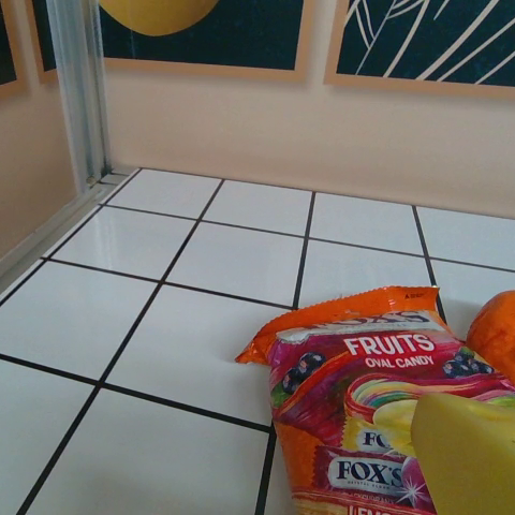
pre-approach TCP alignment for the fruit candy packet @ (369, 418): Right by 70 millimeters / down by 63 millimeters
